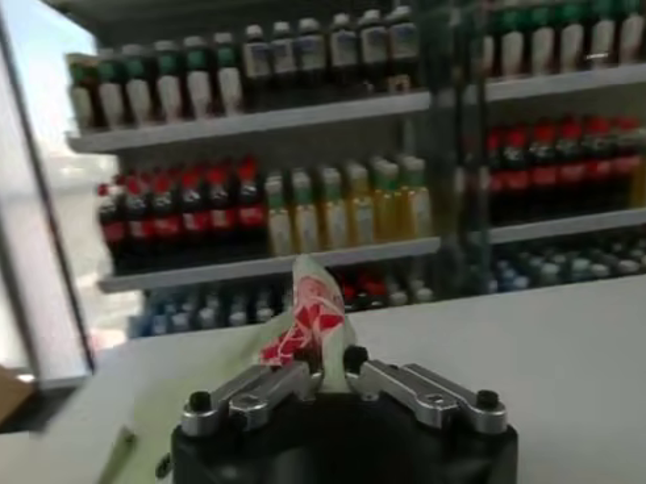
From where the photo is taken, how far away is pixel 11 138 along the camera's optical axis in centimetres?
161.3

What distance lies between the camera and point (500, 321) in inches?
20.97

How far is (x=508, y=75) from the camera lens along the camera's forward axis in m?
1.109

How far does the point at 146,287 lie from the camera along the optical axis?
1.105m

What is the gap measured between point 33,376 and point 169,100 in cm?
156.9

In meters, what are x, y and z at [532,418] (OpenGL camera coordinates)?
(0.178, -0.151, -0.375)

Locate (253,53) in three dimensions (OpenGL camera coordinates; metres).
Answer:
(-0.167, 0.449, -1.032)

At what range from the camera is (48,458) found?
1.212 ft

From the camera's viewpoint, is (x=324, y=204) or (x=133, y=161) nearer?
(x=324, y=204)

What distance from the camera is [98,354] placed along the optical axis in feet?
5.783

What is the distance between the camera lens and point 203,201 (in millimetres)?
1085

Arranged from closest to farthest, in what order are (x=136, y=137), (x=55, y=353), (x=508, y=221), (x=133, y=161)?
(x=136, y=137) → (x=508, y=221) → (x=133, y=161) → (x=55, y=353)

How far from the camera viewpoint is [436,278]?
3.932 feet

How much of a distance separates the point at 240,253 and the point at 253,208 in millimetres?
124

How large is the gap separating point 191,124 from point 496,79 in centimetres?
76.2

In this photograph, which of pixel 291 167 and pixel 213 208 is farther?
pixel 291 167

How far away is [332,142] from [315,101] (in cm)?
32.7
